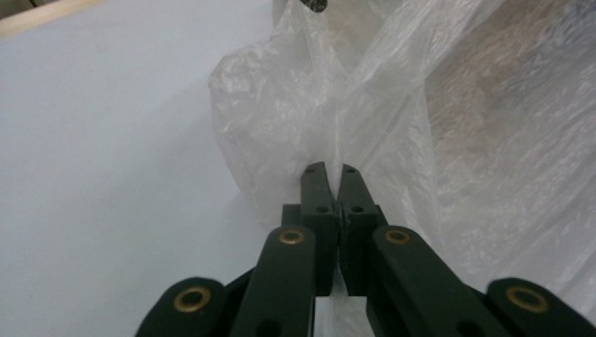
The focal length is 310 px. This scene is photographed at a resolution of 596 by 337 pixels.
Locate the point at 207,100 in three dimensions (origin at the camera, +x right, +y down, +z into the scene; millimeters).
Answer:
(-64, -49, 216)

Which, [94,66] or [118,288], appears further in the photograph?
[94,66]

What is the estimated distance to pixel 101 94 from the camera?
212 millimetres

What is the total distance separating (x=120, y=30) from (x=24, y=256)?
19.3cm

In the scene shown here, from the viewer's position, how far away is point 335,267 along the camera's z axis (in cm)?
8.2

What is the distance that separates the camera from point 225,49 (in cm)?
24.9

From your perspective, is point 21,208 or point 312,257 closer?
point 312,257

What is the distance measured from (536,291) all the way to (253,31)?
0.876 feet

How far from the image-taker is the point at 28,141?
7.36 inches

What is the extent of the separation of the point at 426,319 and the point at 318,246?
0.04 m

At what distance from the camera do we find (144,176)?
0.18 metres

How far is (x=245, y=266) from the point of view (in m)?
0.15

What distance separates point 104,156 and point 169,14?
0.16m

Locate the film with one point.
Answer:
(336, 141)

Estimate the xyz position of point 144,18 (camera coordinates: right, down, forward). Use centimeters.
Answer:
(-13.6, -13.2, 26.7)

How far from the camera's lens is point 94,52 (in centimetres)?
23.7

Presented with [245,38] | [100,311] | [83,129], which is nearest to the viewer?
[100,311]

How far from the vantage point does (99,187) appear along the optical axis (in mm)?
172
